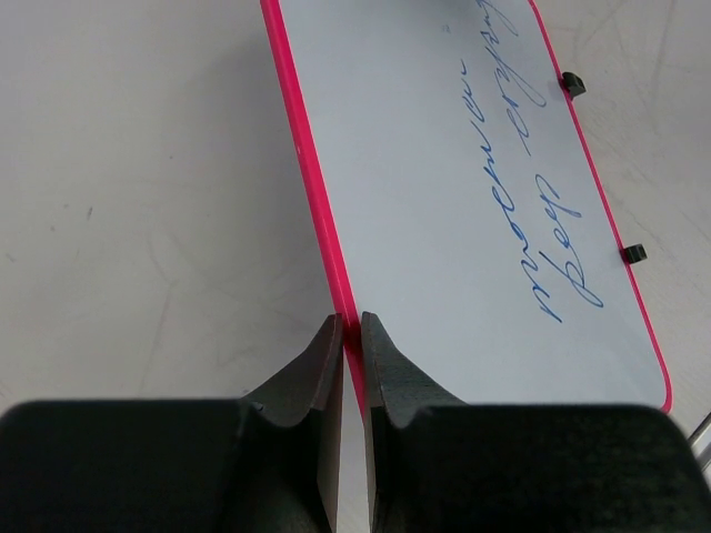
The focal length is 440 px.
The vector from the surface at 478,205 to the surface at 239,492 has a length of 8.8 in.
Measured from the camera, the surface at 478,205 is 9.3 in away.
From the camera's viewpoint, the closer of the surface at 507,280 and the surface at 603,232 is the surface at 507,280.
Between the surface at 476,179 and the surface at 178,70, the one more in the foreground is the surface at 476,179.
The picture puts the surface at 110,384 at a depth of 12.2 in.
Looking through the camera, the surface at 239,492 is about 1.3 in away.
